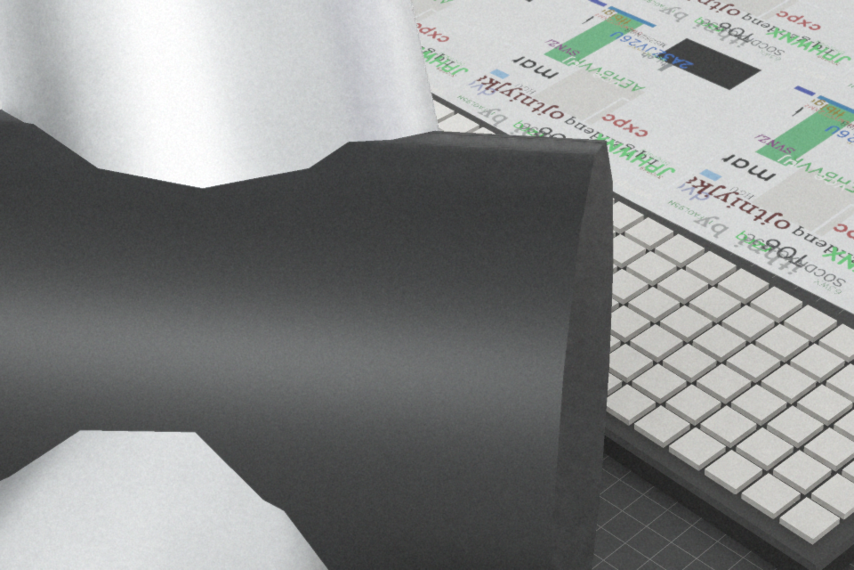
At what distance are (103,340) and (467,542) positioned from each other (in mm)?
60

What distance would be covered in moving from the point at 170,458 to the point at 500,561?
0.049m

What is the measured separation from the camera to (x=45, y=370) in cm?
26.5

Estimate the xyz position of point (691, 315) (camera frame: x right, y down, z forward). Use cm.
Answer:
(11.6, 1.3, 79.9)

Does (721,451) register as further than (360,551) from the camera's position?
Yes

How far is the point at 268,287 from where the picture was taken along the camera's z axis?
0.866ft

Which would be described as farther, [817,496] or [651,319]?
[651,319]

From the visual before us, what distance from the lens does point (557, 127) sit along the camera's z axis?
2422mm

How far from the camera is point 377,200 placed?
271 millimetres

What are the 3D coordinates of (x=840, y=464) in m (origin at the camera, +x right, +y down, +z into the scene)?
(0.164, 0.071, 0.721)

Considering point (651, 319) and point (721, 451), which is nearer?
point (721, 451)

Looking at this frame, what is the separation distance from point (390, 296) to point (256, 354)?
0.021 meters

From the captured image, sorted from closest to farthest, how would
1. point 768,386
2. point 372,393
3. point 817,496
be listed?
point 372,393 < point 817,496 < point 768,386

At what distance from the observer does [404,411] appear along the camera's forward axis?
0.256 meters

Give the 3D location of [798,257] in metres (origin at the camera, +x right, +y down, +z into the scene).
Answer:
(0.443, -0.032, 2.169)

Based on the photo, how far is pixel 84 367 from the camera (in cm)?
26.4

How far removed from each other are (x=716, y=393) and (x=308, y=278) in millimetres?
514

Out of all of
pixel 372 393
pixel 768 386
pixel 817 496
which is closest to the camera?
pixel 372 393

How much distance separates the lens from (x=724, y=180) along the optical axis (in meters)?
2.306

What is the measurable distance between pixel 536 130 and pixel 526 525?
2184 mm

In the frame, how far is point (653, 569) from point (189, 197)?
46.2 centimetres

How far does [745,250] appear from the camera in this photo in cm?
218.5

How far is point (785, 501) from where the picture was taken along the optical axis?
2.311 ft
